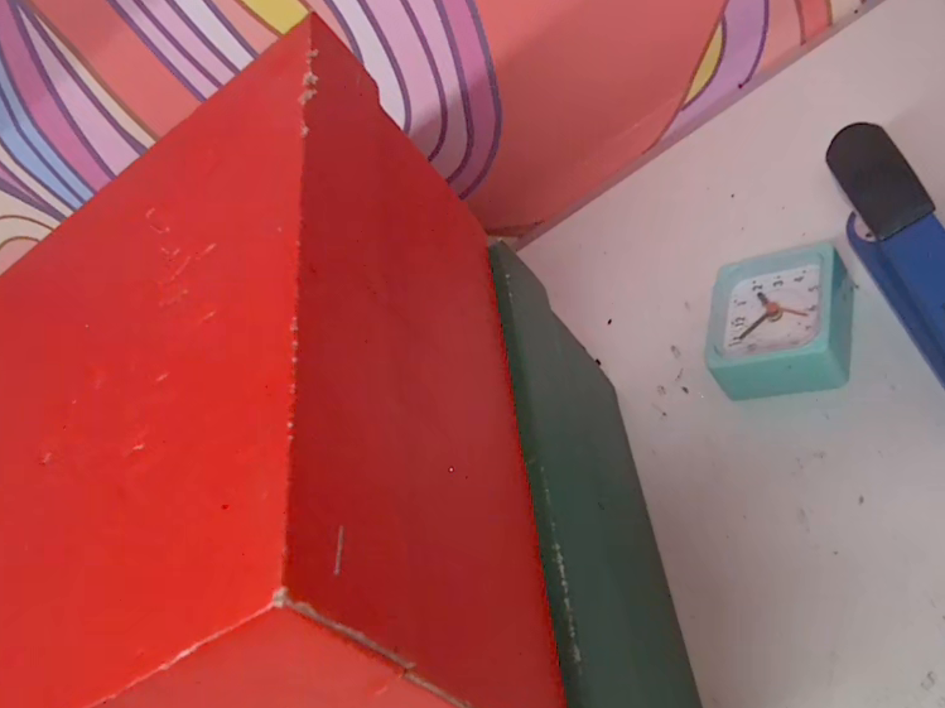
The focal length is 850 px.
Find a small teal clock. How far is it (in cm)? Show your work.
Position in the image: (784, 302)
Edge pixels: (708, 330), (850, 312)
Apparent size = sqrt((850 - 708)**2 + (330 - 312)**2) = 143 px
True size ~ 6.8 cm
Distance from the camera = focal length * true size / apparent size = 850 * 6.8 / 143 = 40.4 cm
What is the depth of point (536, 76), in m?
0.561
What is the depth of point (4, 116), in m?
0.536
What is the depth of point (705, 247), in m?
0.501
